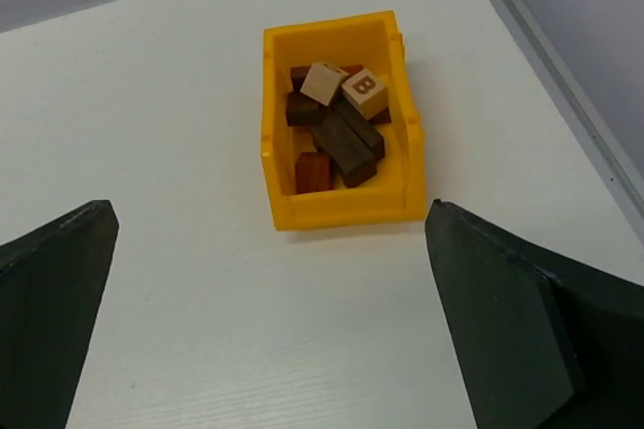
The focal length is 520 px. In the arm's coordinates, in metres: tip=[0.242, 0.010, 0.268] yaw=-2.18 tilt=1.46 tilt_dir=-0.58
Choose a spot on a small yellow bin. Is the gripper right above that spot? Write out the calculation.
Small yellow bin: pixel (338, 208)
Where the gripper would land: (346, 381)
Error right in the picture ~ 0.006 m
Error up in the picture ~ 0.119 m
Picture right, in the arm's axes = (cos(yaw), sin(yaw)) = (cos(-2.18), sin(-2.18)) = (-0.572, -0.820)
Picture up, in the arm's axes = (-sin(yaw), cos(yaw)) = (0.820, -0.572)
Move = error right * picture right + error up * picture up = 0.006 * (-0.572, -0.820) + 0.119 * (0.820, -0.572) = (0.094, -0.073) m
New position = tip + move = (0.242, 0.010) + (0.094, -0.073) = (0.336, -0.063) m
Distance to move = sqrt(0.094**2 + (-0.073)**2) = 0.119 m
Lined up (within 0.02 m)? 0.119 >= 0.02, so no
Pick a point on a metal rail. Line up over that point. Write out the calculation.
Metal rail: pixel (570, 82)
Where the gripper would land: (346, 381)
Error right in the picture ~ 0.226 m
Error up in the picture ~ 0.250 m
Picture right, in the arm's axes = (cos(yaw), sin(yaw)) = (cos(-2.18), sin(-2.18)) = (-0.572, -0.820)
Picture up, in the arm's axes = (-sin(yaw), cos(yaw)) = (0.820, -0.572)
Move = error right * picture right + error up * picture up = 0.226 * (-0.572, -0.820) + 0.250 * (0.820, -0.572) = (0.076, -0.328) m
New position = tip + move = (0.242, 0.010) + (0.076, -0.328) = (0.318, -0.318) m
Distance to move = sqrt(0.076**2 + (-0.328)**2) = 0.337 m
Lined up before the move (within 0.02 m)? 0.337 >= 0.02, so no
